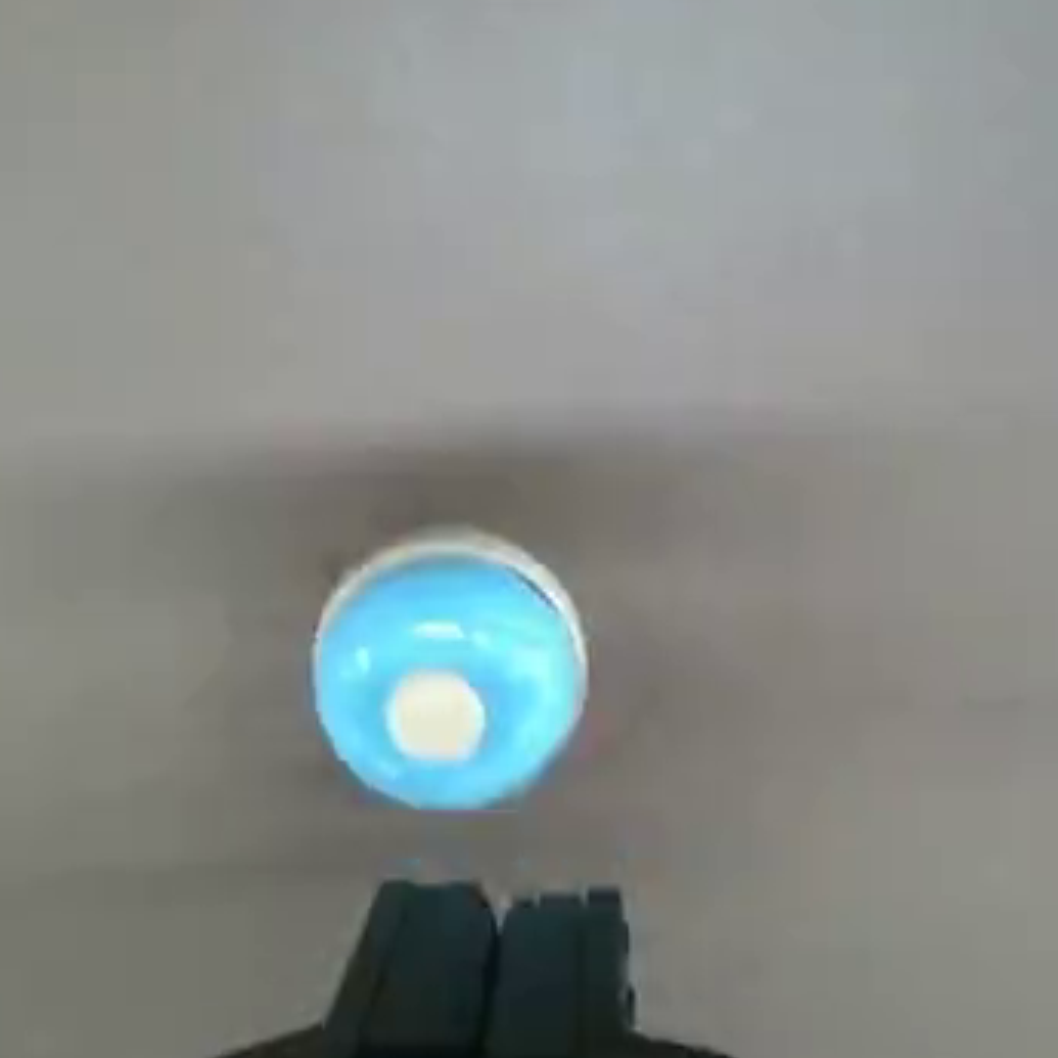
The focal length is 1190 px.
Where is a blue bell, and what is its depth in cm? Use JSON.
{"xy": [449, 713], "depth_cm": 24.9}
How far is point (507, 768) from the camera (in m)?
0.261
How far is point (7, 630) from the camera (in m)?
0.282
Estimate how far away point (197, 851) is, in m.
0.297
